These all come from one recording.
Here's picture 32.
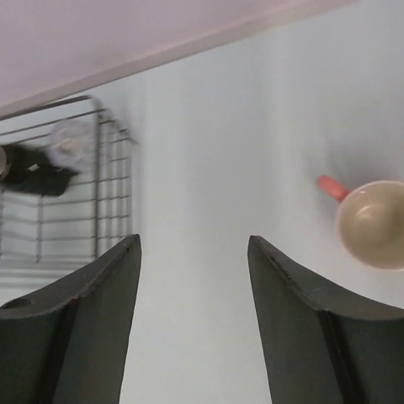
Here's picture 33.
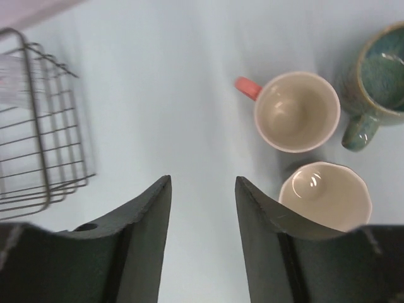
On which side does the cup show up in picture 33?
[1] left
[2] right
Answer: 2
